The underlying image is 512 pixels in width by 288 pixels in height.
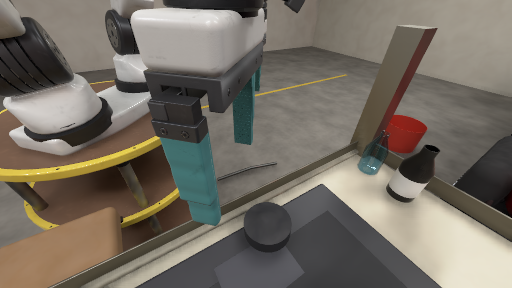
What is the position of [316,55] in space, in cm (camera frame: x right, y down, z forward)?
(162.8, -238.1, 519.7)

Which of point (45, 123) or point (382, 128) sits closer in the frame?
point (45, 123)

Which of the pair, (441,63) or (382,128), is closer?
(382,128)

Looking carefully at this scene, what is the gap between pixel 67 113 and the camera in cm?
41.8

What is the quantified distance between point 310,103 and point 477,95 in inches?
115.20

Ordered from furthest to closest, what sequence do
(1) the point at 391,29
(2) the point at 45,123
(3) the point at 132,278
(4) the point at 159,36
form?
(1) the point at 391,29 > (2) the point at 45,123 > (3) the point at 132,278 > (4) the point at 159,36

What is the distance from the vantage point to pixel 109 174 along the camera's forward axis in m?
0.702

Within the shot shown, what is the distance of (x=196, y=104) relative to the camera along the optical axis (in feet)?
0.329

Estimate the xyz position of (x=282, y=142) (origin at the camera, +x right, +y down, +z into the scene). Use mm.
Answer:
(277, -16, 2018)

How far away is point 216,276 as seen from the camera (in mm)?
299

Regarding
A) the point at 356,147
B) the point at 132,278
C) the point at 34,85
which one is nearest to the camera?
the point at 132,278

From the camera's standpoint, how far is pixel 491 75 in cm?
328.4

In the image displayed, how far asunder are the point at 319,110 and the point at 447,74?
3.182 metres

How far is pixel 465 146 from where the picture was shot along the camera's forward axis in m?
2.046

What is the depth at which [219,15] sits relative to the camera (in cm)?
9.0

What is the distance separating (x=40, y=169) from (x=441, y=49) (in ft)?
18.106

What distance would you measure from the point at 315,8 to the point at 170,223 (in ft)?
22.035

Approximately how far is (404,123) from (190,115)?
255.8cm

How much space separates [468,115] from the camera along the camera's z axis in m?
2.619

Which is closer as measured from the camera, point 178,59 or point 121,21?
point 178,59

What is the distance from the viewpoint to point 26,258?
342mm

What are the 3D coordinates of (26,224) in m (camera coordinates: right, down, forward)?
(-1.474, 0.517, 1.240)

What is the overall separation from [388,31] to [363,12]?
81.1 cm
